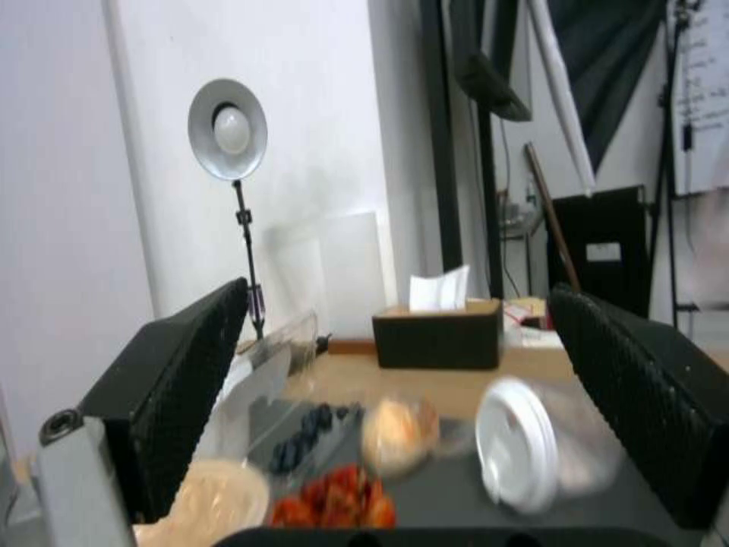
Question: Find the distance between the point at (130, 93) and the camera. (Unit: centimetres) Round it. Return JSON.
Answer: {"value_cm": 115}

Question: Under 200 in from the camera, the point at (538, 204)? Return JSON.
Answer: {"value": true}

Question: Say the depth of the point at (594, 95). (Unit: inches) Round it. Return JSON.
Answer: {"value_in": 40}

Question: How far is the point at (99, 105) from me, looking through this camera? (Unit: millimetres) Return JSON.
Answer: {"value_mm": 1088}

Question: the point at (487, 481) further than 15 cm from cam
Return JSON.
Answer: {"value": true}

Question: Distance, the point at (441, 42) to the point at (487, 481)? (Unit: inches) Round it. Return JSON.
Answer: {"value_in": 27}

